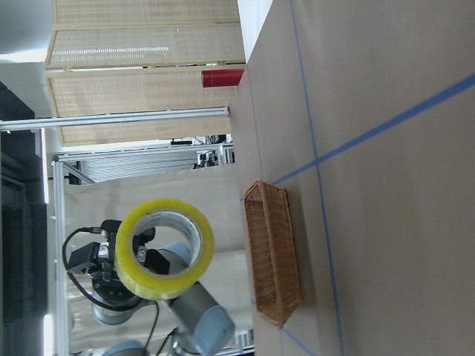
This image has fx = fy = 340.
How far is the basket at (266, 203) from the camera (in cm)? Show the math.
Real span ≈ 32.2 cm
Edge pixels: (264, 182), (282, 326)
Apparent span = √((282 − 264)² + (326 − 182)²) = 145 px
Distance from the camera = focal length × real span ÷ apparent span = 340 × 32.2 ÷ 145 = 75.5 cm
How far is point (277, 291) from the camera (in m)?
0.767
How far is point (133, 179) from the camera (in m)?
1.935
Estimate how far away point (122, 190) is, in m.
1.923
